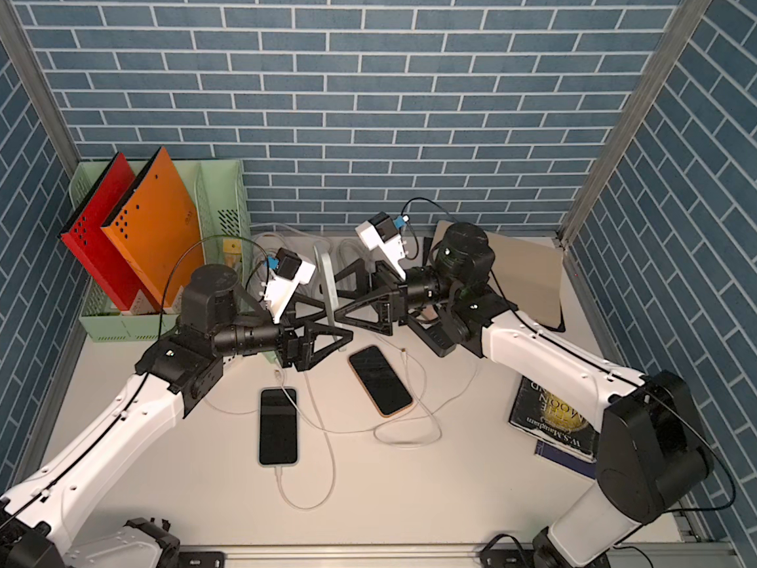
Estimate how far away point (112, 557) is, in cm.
54.7
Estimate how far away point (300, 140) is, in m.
1.058
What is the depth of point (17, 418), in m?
0.901
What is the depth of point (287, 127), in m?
1.032
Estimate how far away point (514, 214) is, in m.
1.234
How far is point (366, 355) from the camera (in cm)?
100.3
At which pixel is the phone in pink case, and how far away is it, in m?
(387, 390), 0.952 m
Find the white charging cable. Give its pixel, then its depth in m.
(430, 408), 0.938 m
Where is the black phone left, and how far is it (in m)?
(278, 414), 0.916 m
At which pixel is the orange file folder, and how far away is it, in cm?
(144, 222), 85.9 cm
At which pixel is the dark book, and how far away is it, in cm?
(568, 433), 88.0 cm
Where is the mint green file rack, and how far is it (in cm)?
(87, 175), 100.3 cm
